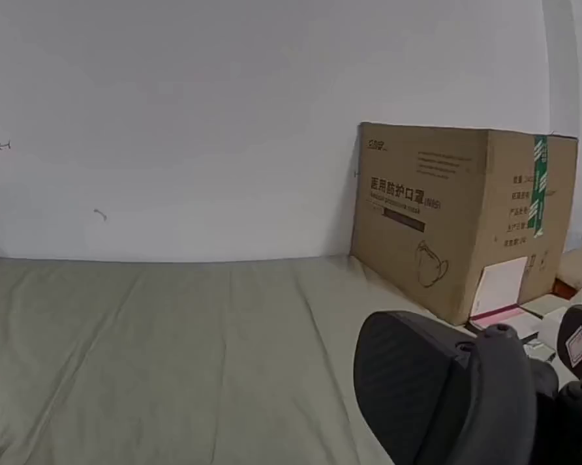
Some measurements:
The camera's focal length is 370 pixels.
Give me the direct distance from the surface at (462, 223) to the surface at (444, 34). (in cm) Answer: 93.0 cm
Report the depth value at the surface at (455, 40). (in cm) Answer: 142.6 cm
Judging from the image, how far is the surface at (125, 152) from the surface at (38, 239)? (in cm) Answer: 42.7 cm
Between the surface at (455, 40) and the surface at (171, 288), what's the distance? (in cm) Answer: 150.3 cm
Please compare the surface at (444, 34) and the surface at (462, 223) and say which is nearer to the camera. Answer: the surface at (462, 223)
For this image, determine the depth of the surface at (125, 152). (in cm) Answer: 105.7 cm
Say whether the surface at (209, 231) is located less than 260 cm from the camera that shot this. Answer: yes
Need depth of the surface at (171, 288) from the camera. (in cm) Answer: 101.9 cm
